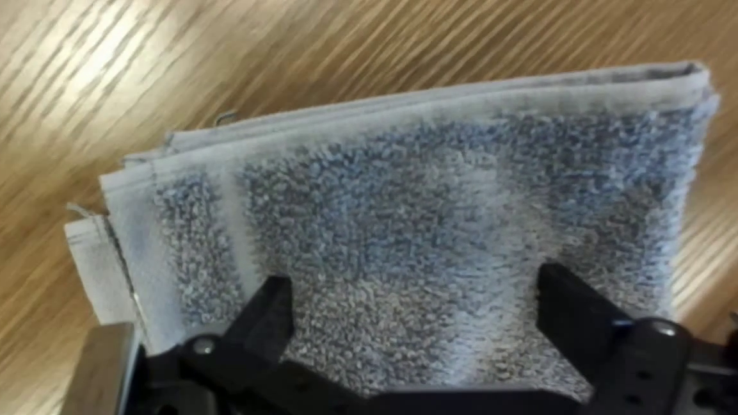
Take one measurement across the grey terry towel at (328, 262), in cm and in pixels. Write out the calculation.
Real size ≈ 17.7 cm
Opposite edges: (132, 284), (679, 224)
Size in the image = √((679 − 132)² + (284 − 224)²) = 550 px
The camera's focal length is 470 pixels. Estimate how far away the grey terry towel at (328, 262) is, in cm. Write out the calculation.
Depth = focal length × real size ÷ size in the image = 470 × 17.7 ÷ 550 = 15.1 cm
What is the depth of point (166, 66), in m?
0.144
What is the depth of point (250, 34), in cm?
14.3
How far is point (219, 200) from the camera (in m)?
0.148
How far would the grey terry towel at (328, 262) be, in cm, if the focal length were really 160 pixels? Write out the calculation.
Depth = focal length × real size ÷ size in the image = 160 × 17.7 ÷ 550 = 5.1 cm
